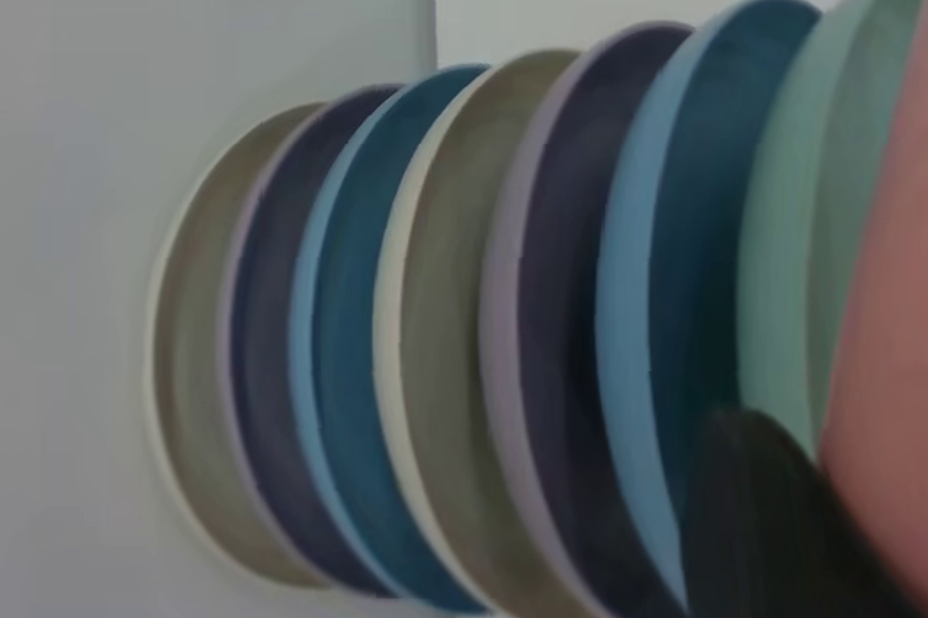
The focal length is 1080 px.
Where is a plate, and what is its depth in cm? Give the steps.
Location: (669, 238)
Edges: (629, 509), (733, 10)
Size in pixels = sqrt((733 - 629)^2 + (509 - 10)^2) = 510 px
Actual size ≈ 13.5 cm
Distance from the camera = focal length * actual size / size in pixels = 1080 * 13.5 / 510 = 28.6 cm
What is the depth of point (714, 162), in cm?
27.9
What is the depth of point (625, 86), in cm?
32.2
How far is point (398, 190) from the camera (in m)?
0.347
